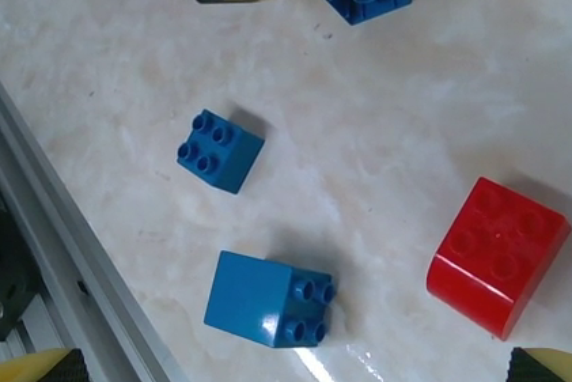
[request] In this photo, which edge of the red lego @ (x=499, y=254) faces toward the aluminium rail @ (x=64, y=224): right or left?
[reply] left
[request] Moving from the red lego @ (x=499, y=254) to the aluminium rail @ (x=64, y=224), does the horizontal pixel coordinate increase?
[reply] no
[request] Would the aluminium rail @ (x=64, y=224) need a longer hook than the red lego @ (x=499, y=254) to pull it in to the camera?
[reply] yes
